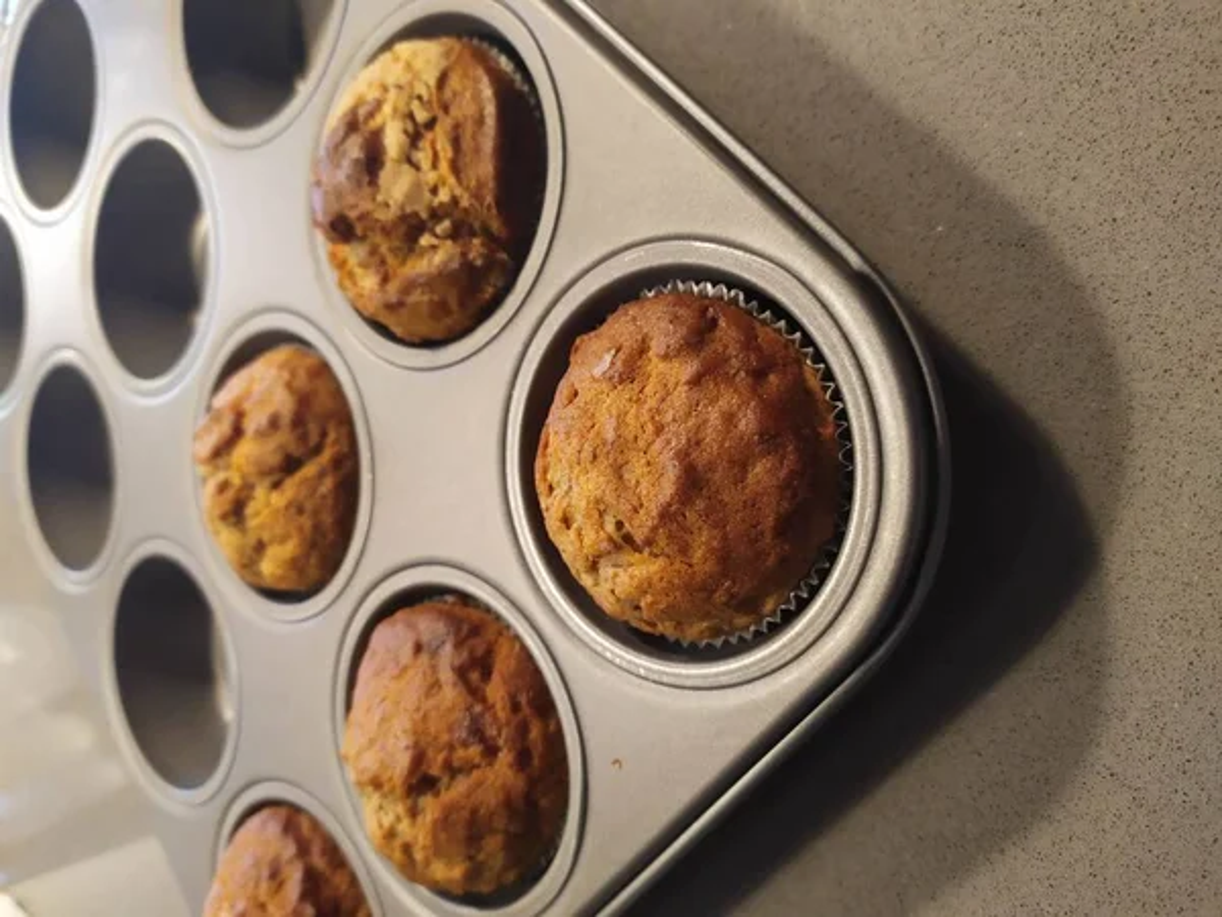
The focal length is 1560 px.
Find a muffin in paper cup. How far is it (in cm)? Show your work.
Location: (695, 465)
Edges: (683, 282), (707, 649)
Size in the image = √((707 − 683)² + (649 − 282)²) = 368 px
Real size ≈ 6.1 cm
Depth = focal length × real size ÷ size in the image = 1560 × 6.1 ÷ 368 = 25.9 cm
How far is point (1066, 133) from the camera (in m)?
0.246
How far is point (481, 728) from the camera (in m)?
0.292
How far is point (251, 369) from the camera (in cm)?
34.1
